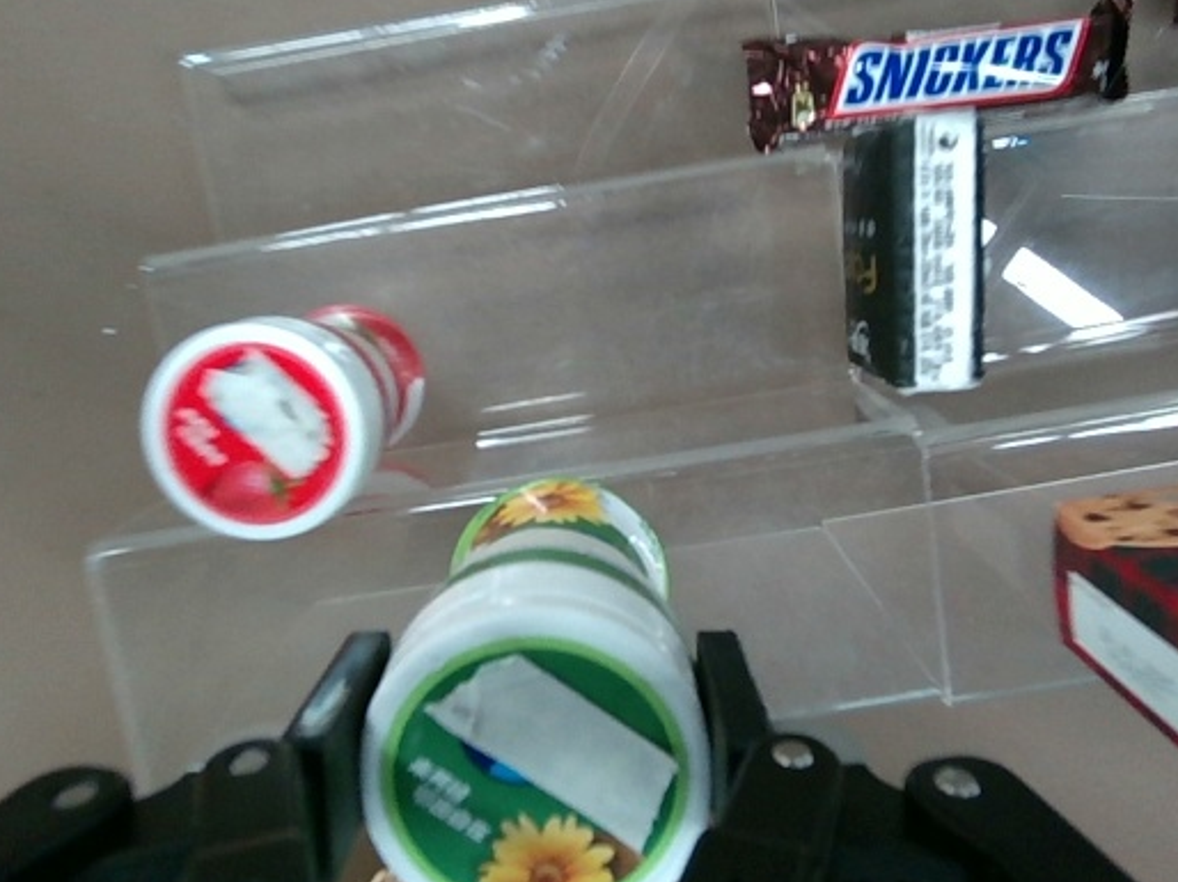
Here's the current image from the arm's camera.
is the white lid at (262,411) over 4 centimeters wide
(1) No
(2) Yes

2

